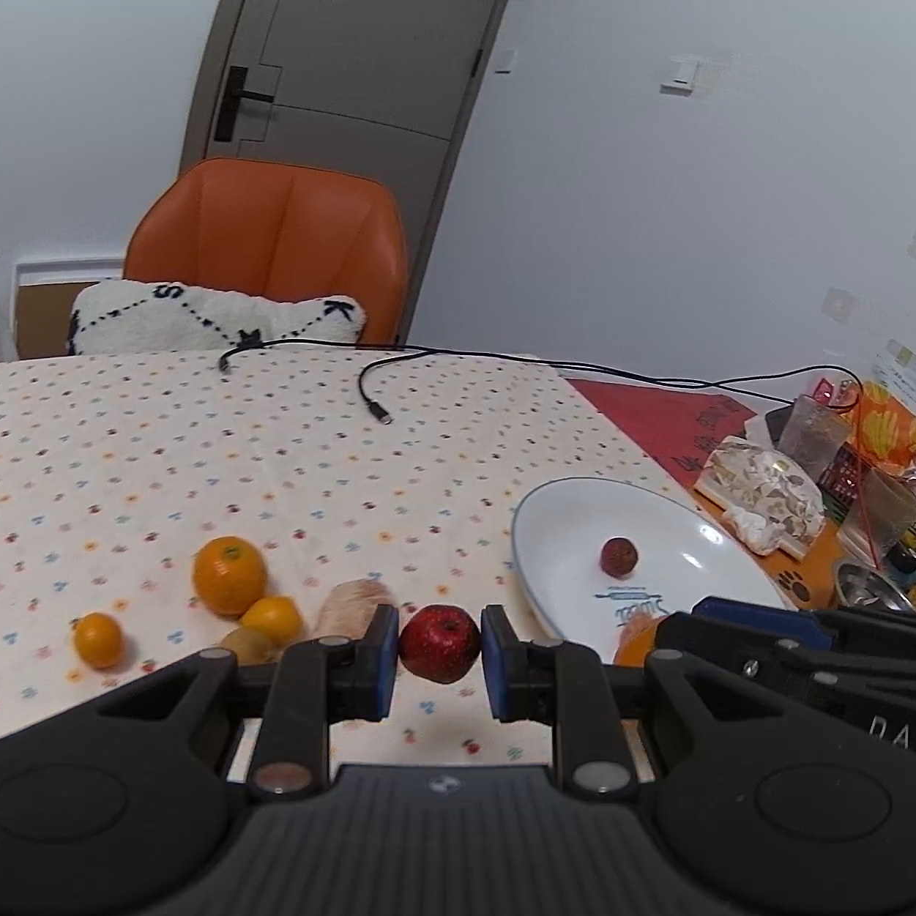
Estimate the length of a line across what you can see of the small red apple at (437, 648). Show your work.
True size ≈ 2.2 cm
Opposite edges: (427, 680), (452, 605)
Apparent size = √((452 - 427)² + (680 - 605)²) = 79 px
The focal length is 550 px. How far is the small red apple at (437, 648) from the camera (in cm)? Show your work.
Depth = focal length · true size / apparent size = 550 · 2.2 / 79 = 15.3 cm
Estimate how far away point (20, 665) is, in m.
0.18
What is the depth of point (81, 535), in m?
0.26
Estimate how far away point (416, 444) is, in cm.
43.8
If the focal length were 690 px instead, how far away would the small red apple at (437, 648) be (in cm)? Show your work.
Depth = focal length · true size / apparent size = 690 · 2.2 / 79 = 19.2 cm
